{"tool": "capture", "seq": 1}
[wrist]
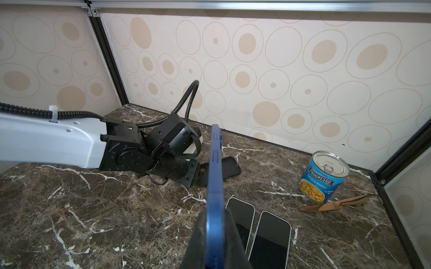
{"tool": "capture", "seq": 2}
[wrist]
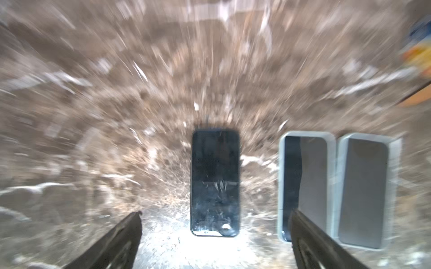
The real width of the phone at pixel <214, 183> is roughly 7.8 cm.
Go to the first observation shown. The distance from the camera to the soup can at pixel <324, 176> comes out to 37.2 cm.
